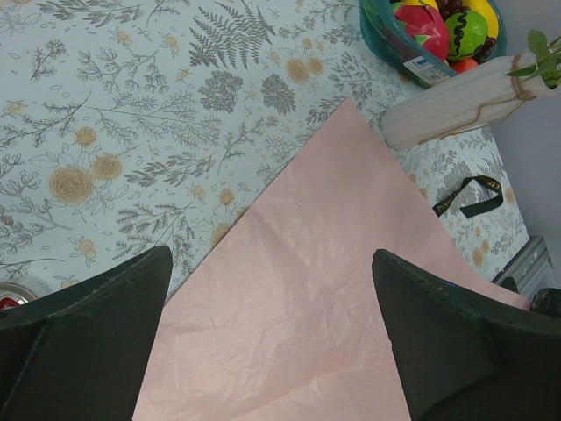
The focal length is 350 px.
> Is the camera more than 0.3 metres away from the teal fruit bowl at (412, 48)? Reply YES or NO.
YES
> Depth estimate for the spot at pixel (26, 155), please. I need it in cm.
Around 34.1 centimetres.
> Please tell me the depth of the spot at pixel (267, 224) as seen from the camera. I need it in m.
It's roughly 0.466 metres from the lens.
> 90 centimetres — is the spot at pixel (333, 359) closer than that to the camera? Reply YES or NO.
YES
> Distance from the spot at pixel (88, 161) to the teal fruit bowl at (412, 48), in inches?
About 20.4 inches, straight-line.
